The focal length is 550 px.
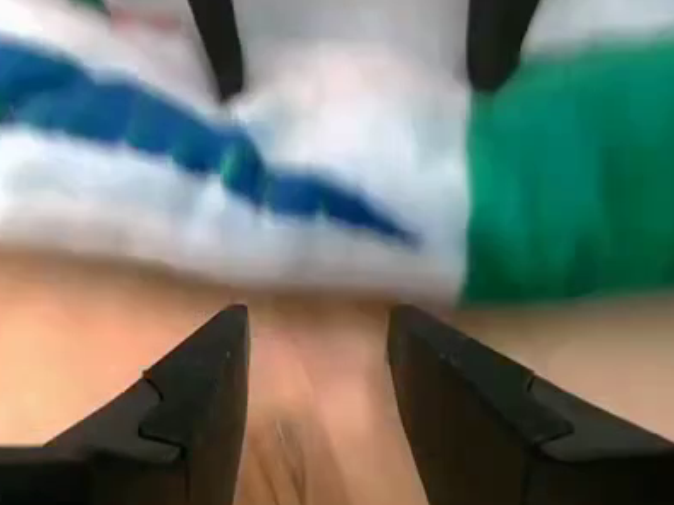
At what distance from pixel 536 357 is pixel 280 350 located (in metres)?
0.059

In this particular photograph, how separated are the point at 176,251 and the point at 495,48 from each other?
0.266 ft

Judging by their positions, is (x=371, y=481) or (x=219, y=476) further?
(x=371, y=481)

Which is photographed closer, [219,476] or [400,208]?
[219,476]

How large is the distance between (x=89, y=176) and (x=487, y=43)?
90mm

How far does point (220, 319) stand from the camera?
3.67 inches

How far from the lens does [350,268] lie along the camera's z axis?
12.2 centimetres

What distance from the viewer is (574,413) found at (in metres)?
0.068

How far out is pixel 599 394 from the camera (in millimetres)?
131

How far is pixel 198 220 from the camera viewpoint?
0.383 feet

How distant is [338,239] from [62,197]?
62mm

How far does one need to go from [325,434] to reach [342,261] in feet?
0.128

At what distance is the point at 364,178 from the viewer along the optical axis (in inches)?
4.64

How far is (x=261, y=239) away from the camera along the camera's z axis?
117 mm

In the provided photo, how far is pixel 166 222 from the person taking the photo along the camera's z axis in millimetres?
117

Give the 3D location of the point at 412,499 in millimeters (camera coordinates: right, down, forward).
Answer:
(16, 52, 121)

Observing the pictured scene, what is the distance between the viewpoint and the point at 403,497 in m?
0.121

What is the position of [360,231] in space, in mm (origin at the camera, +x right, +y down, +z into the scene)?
(5, -5, 118)

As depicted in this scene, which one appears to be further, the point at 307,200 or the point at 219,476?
the point at 307,200

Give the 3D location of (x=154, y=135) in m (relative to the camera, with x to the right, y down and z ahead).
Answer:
(-0.041, -0.026, 0.119)

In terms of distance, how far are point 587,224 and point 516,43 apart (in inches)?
1.58
